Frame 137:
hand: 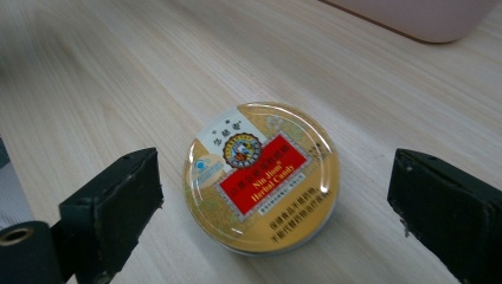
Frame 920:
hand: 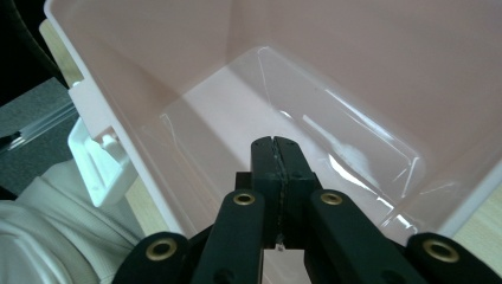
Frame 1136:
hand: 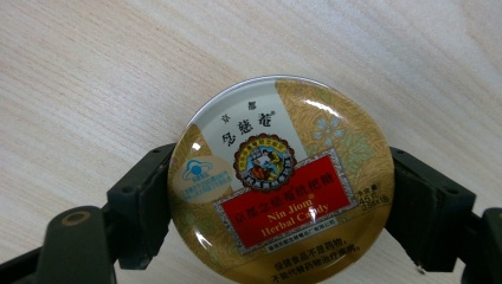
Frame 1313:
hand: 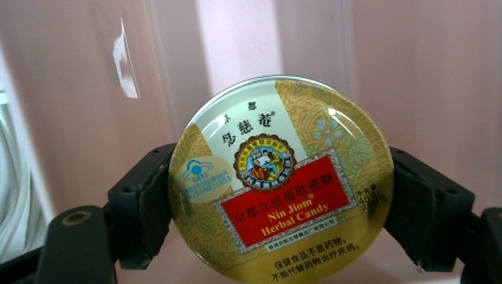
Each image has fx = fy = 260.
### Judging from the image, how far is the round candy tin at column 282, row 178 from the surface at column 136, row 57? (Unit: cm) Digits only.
17.4

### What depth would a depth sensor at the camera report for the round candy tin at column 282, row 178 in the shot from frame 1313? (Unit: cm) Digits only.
6.8

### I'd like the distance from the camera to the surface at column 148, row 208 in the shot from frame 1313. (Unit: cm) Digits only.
6.6

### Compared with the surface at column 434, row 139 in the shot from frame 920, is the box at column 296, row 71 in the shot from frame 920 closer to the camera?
no

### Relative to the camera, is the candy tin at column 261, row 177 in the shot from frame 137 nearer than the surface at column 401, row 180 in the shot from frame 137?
no

